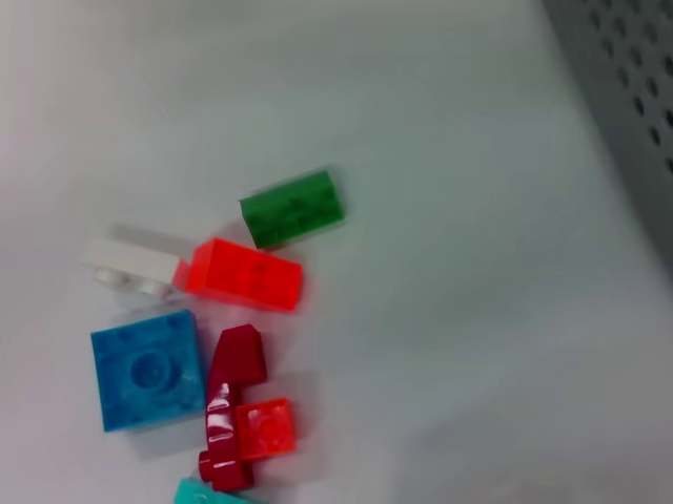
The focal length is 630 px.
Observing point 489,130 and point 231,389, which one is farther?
point 489,130

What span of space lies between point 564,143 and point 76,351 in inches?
7.20

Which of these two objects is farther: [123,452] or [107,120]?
[107,120]

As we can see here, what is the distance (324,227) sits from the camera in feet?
0.73

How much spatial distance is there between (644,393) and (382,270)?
0.09m

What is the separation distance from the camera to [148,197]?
0.23 metres

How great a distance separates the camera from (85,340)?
0.22m

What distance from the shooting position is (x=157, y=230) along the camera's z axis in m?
0.23

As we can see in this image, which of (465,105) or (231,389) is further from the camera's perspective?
(465,105)

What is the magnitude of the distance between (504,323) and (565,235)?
0.123 ft

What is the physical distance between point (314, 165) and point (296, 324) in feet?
0.19

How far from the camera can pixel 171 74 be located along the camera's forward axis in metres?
0.24

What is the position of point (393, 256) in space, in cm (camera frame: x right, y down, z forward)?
(1.7, 0.0, 21.8)

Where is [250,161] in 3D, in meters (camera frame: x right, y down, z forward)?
(-0.034, -0.034, 0.232)

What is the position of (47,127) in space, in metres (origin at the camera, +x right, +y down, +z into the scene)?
(-0.110, -0.048, 0.241)

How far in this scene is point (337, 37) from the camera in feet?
0.80

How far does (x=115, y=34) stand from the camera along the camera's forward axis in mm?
251

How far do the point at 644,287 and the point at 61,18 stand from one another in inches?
9.40

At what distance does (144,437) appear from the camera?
0.677ft

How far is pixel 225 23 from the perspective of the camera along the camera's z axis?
24.9 centimetres

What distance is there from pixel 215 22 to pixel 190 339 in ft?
0.41
